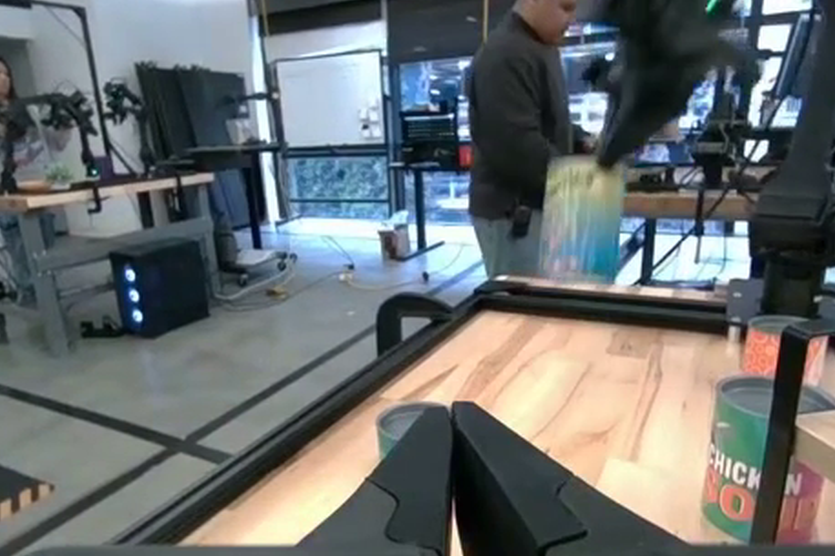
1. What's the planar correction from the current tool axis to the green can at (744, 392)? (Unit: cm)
right 20.9 centimeters; down 10.9 centimeters
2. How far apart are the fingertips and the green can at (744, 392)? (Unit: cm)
33.3 centimeters
